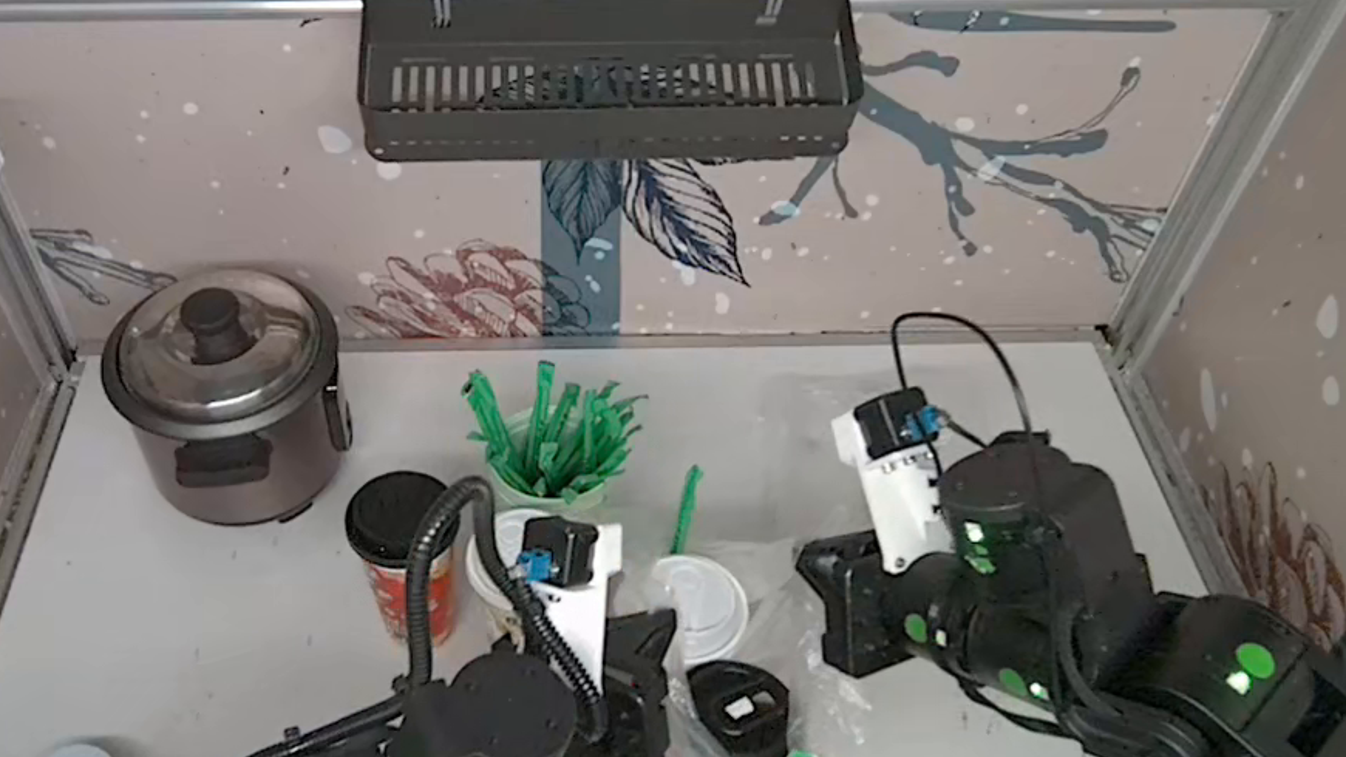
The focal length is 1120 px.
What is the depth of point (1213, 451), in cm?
111.8
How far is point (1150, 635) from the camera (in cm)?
50.4
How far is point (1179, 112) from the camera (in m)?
1.063
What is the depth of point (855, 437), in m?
0.609
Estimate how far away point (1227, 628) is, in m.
0.470
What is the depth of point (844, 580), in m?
0.587
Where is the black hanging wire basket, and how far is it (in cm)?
(629, 74), 108.1 cm
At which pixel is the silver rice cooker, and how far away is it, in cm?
(231, 400), 93.9 cm
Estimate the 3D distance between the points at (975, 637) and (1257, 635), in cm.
11.7
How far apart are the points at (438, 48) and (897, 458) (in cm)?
57.1
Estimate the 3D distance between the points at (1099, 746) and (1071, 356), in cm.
85.8
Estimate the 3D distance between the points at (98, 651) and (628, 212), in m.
0.668
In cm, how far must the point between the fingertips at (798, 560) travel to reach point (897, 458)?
13.5
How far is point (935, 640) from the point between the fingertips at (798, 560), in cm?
14.0
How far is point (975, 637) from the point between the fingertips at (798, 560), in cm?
16.2
